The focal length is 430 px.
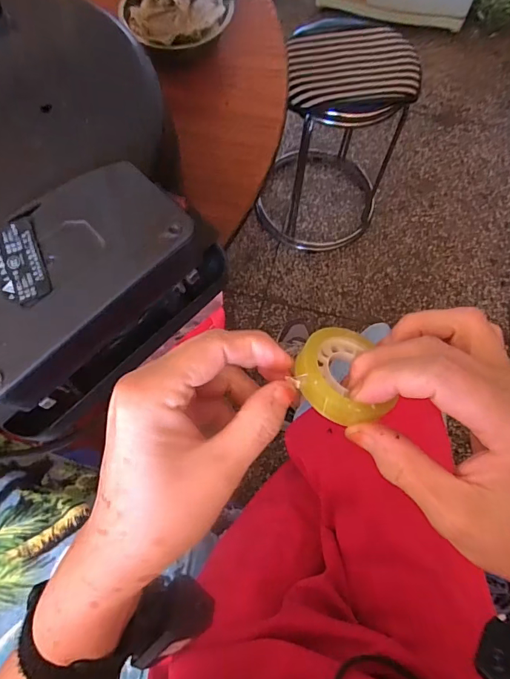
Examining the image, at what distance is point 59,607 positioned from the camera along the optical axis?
21.1 cm

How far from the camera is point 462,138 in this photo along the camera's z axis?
4.710 ft

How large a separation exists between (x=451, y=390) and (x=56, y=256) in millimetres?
236

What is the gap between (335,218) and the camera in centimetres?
132.7

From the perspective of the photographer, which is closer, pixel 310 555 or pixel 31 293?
pixel 31 293

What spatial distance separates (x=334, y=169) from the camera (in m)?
1.373

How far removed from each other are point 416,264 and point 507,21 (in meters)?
1.007

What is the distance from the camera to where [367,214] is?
1.307 m

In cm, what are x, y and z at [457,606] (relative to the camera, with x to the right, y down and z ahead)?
(19.2, 25.3, 40.5)

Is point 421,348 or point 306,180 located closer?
point 421,348

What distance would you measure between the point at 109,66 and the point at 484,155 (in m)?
1.451

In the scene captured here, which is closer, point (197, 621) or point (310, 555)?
point (197, 621)

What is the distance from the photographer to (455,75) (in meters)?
1.498

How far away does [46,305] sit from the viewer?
0.257 m

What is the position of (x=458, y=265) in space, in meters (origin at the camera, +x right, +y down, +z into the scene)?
(0.609, -0.220, 1.275)

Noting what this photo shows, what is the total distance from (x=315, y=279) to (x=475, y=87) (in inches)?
37.67

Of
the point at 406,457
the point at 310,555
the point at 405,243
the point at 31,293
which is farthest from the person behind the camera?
the point at 405,243

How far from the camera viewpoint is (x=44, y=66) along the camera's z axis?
0.331 metres

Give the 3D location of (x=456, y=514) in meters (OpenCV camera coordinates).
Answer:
(0.090, 0.078, 0.191)

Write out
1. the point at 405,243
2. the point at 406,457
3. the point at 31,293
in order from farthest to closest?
the point at 405,243 → the point at 31,293 → the point at 406,457

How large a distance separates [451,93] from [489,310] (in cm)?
80.6

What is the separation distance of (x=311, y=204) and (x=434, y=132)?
50.7 centimetres

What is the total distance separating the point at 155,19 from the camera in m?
0.463
